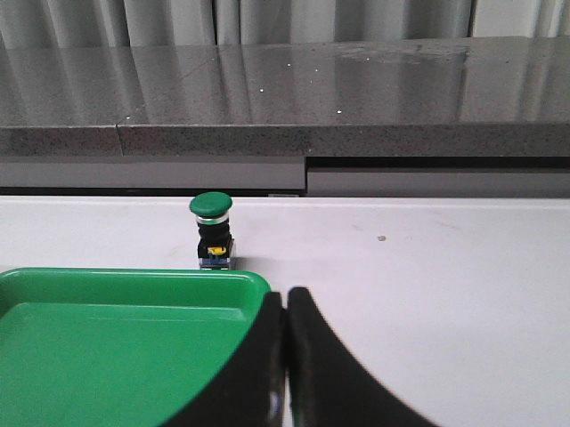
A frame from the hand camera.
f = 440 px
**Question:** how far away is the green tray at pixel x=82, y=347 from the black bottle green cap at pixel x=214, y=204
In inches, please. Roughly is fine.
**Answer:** 6 inches

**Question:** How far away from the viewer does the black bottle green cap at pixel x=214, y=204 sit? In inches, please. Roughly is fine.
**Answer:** 15 inches

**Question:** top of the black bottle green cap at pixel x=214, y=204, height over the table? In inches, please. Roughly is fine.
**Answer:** 3 inches

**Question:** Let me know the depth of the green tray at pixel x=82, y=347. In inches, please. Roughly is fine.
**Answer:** 14 inches

